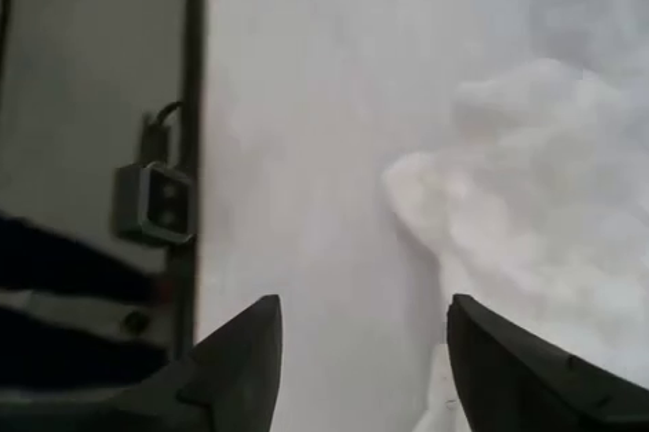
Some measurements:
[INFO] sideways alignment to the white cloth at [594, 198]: right: 12.4 cm
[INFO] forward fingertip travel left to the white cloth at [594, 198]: 11.6 cm
